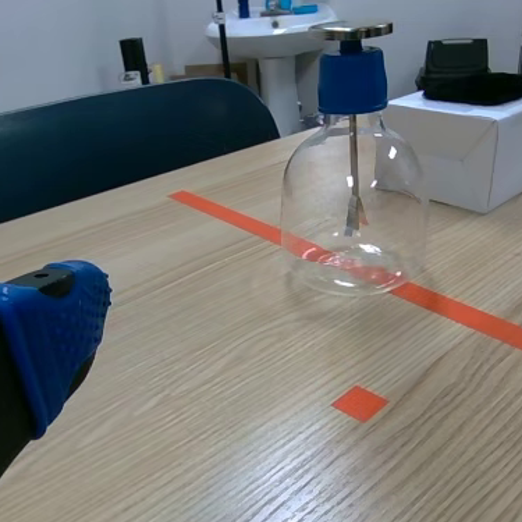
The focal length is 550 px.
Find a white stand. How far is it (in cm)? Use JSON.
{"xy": [277, 71], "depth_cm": 232.2}
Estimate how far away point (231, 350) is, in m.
0.30
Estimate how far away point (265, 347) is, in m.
0.30
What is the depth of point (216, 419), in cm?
25.6
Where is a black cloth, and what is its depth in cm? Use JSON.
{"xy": [487, 88], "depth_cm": 46.9}
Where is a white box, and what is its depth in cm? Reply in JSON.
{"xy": [482, 155], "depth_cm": 42.4}
